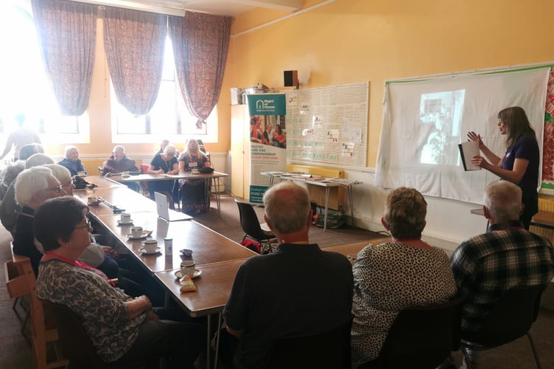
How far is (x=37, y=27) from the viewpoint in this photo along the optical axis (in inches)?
307

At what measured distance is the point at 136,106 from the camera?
29.2ft

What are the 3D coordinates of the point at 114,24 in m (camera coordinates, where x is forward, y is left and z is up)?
(8.44, 3.16, 3.10)

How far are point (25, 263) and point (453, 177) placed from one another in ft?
14.8

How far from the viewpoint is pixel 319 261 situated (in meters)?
1.59

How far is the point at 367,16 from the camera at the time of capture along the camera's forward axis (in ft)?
20.3

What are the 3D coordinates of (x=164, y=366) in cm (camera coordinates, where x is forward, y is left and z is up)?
(206, 53, -86)

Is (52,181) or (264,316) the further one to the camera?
(52,181)

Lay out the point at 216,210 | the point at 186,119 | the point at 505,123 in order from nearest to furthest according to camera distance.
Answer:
the point at 505,123, the point at 216,210, the point at 186,119

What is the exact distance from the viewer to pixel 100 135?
8.69m

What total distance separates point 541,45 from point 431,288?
3.68 meters

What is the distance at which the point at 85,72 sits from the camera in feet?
27.2

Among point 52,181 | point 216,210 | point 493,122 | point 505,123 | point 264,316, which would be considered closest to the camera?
point 264,316

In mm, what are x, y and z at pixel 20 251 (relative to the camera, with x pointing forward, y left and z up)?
(2447, 1445, -376)

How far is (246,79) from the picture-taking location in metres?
9.45

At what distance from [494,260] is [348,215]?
4.86 meters

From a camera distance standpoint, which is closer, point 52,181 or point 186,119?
point 52,181

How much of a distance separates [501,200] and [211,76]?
27.2 ft

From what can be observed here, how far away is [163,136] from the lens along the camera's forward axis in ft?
31.5

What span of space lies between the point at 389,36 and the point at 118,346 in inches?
210

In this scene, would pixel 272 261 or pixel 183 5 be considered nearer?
pixel 272 261

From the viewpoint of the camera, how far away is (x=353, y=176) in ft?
22.0

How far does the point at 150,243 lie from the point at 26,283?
703 mm
